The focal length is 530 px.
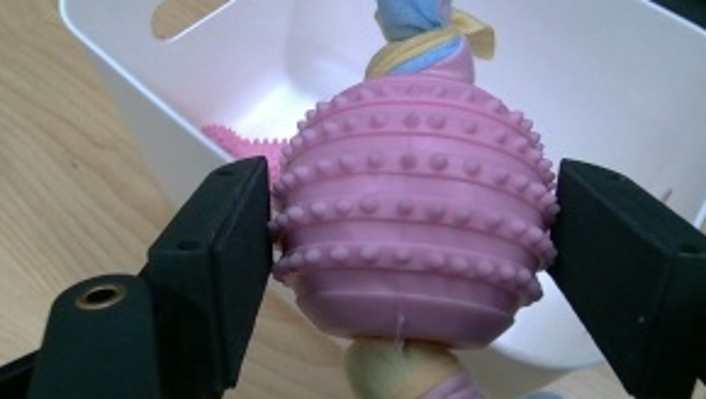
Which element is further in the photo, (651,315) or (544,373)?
(544,373)

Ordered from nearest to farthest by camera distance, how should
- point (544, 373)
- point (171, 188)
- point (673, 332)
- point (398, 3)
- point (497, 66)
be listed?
point (673, 332) → point (398, 3) → point (544, 373) → point (171, 188) → point (497, 66)

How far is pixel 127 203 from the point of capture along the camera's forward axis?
340 millimetres

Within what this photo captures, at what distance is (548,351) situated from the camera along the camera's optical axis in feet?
0.802

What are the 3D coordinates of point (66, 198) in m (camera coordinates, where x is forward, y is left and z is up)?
(0.340, 0.181, 0.001)

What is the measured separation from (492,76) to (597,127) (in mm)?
69

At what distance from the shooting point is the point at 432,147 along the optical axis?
84 millimetres

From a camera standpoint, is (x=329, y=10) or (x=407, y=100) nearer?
(x=407, y=100)

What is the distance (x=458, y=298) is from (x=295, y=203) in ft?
0.104

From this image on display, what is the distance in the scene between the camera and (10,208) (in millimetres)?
336

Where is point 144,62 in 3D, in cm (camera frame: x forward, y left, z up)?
(28.1, 11.0, 7.3)

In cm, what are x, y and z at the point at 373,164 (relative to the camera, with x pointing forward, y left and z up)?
(8.3, -0.3, 0.6)

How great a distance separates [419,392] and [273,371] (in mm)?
220

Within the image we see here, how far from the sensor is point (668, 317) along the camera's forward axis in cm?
7.0

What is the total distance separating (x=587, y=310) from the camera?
8.6cm

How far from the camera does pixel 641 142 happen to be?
26.7cm

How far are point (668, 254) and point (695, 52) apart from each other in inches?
8.17

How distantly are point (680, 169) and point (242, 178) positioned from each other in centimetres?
21.9

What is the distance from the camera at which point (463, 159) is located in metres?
0.083

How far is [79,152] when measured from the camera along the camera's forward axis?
35.8 cm

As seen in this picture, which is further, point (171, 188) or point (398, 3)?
point (171, 188)

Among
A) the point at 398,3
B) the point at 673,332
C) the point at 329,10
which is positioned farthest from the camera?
the point at 329,10

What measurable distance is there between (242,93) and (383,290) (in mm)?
305
